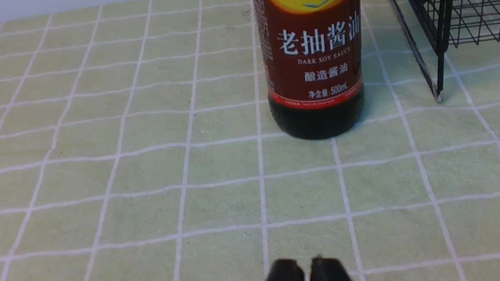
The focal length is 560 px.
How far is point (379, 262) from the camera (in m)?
0.285
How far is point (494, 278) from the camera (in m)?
0.272
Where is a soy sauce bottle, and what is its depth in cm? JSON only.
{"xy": [314, 55], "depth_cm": 31.7}
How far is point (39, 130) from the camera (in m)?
0.399
